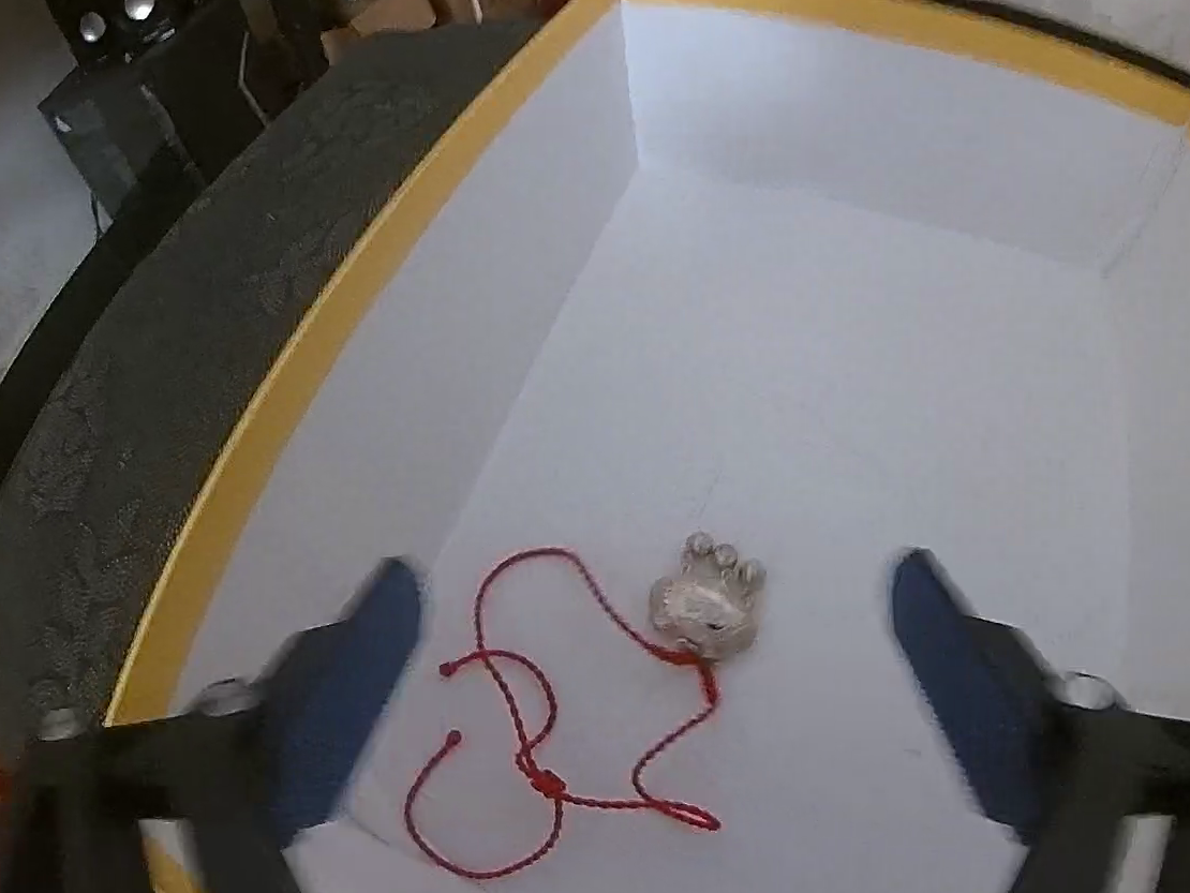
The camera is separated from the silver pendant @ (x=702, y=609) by 7.3 inches.
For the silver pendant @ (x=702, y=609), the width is 1.2 inches.
